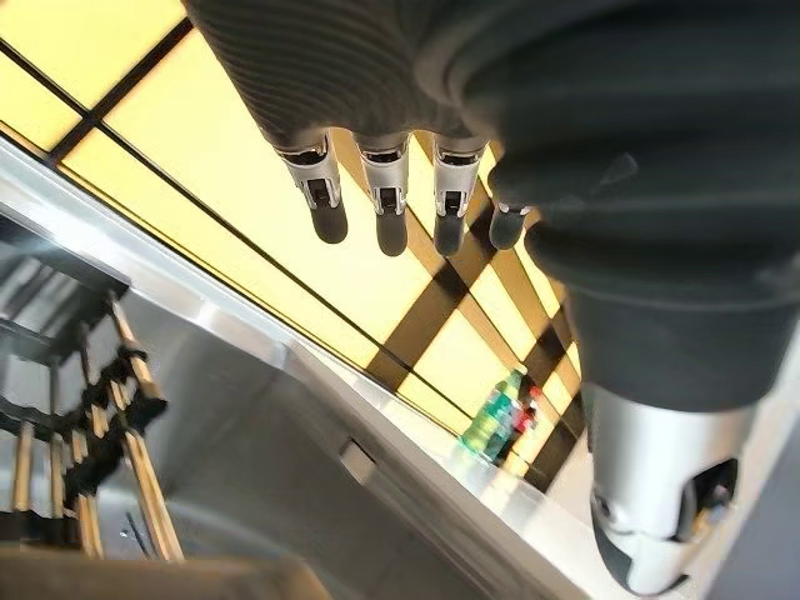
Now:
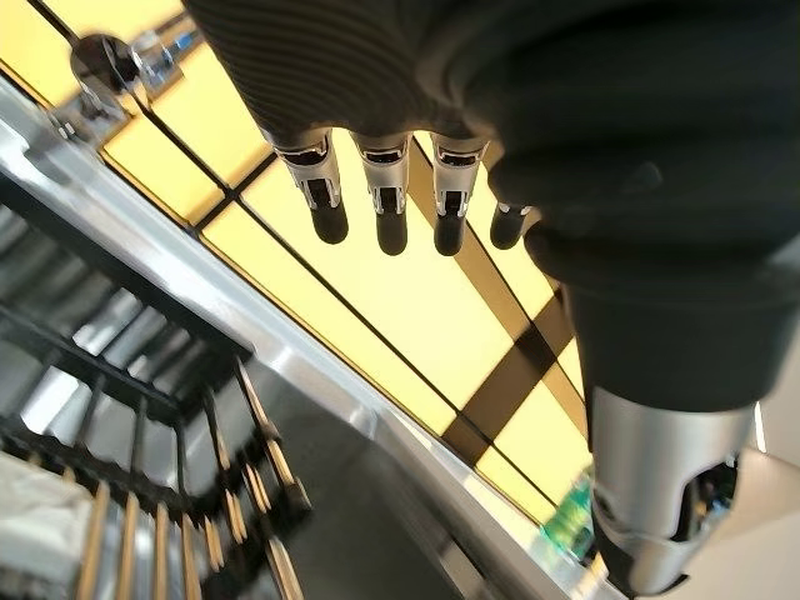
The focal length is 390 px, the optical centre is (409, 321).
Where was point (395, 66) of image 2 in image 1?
on the gripper
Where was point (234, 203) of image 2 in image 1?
[96, 129]
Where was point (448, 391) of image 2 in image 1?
[368, 328]
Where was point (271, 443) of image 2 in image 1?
[134, 356]
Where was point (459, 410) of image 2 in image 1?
[380, 344]
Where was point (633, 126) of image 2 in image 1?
on the gripper
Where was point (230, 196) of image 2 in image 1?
[90, 121]
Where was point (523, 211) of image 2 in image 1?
on the gripper
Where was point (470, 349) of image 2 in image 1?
[386, 283]
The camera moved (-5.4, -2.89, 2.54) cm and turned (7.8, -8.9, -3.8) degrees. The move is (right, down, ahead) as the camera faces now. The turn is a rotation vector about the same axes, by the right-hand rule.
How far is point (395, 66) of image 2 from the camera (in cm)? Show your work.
In image 1: it moves with the camera, so can't triangulate
Depth by eye ≈ 6.7 cm
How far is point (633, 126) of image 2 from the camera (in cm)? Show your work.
In image 1: it moves with the camera, so can't triangulate
Depth by eye ≈ 5.0 cm
